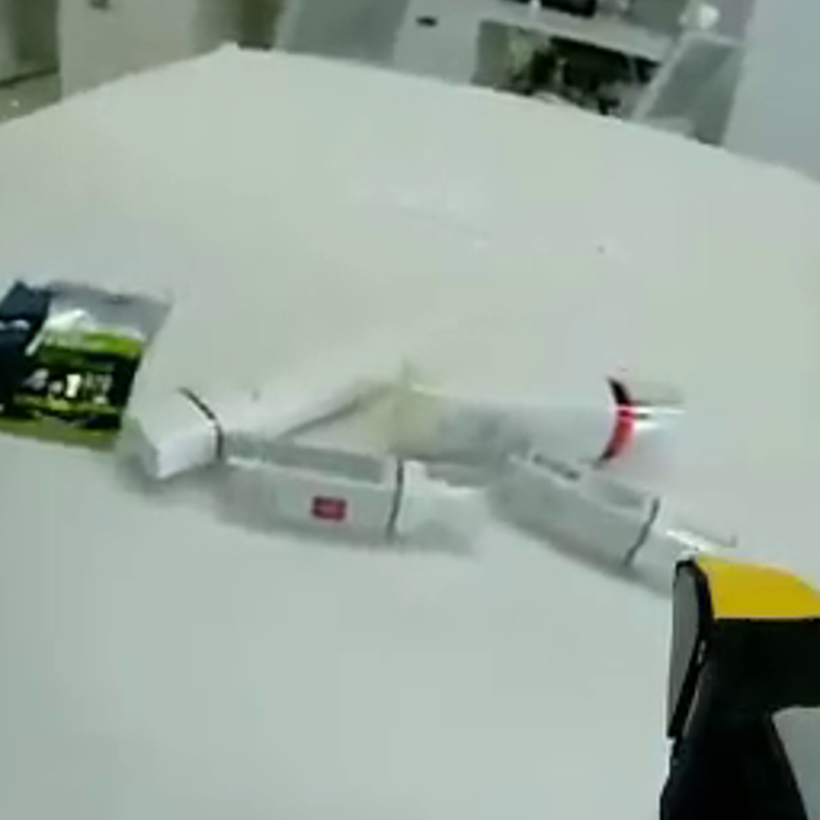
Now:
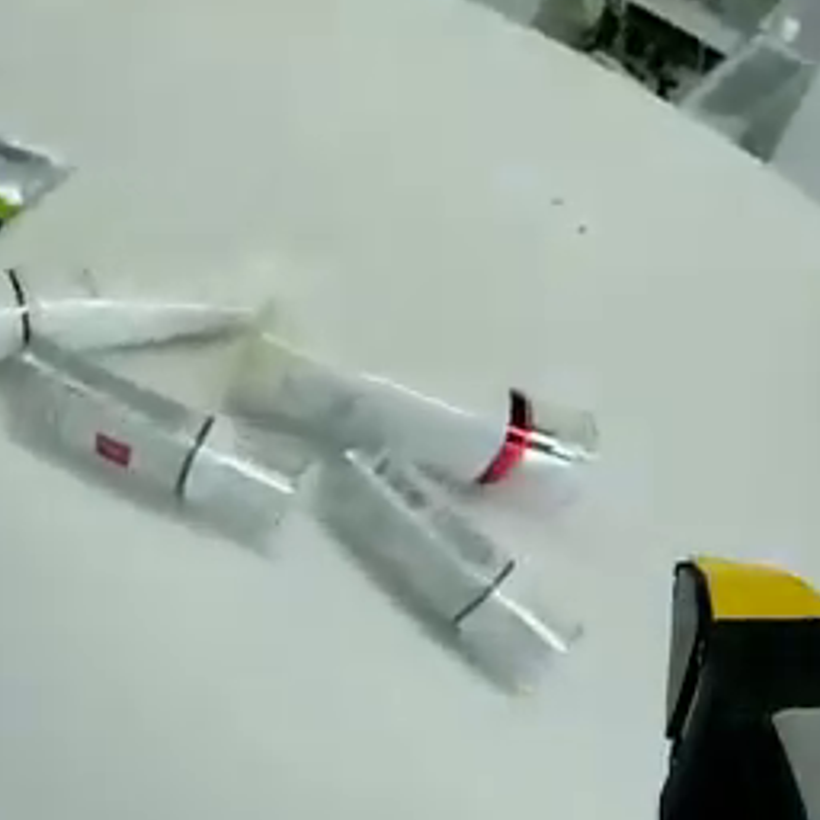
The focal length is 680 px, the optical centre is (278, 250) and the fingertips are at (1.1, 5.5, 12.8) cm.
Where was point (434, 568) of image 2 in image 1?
[602, 524]
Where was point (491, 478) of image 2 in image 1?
[613, 451]
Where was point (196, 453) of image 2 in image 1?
[402, 492]
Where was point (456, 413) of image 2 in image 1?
[575, 407]
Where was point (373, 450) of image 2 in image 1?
[524, 451]
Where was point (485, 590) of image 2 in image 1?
[645, 528]
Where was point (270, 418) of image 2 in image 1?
[433, 454]
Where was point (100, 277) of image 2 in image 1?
[259, 380]
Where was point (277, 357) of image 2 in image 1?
[428, 403]
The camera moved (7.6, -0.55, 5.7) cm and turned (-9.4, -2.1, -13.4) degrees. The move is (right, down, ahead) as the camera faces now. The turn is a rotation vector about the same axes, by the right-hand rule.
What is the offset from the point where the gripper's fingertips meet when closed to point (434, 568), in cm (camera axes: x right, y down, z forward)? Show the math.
Same point in image 1: (602, 524)
Lens distortion: too large to triangulate
Depth by eye ≈ 23.2 cm
Right of the camera ≈ 5.9 cm
Down from the camera ≈ 12.0 cm
From the fingertips = (right, down, depth) - fingertips = (5.9, 12.0, 23.2) - (1.1, 5.5, 12.8) = (4.8, 6.5, 10.4) cm
Would closing now pinch that exact spot? no
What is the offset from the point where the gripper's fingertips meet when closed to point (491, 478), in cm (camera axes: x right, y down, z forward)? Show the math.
Same point in image 1: (613, 451)
Lens distortion: too large to triangulate
Depth by eye ≈ 28.1 cm
Right of the camera ≈ 9.5 cm
Down from the camera ≈ 10.2 cm
From the fingertips = (right, down, depth) - fingertips = (9.5, 10.2, 28.1) - (1.1, 5.5, 12.8) = (8.4, 4.7, 15.3) cm
Would closing now pinch that exact spot? no
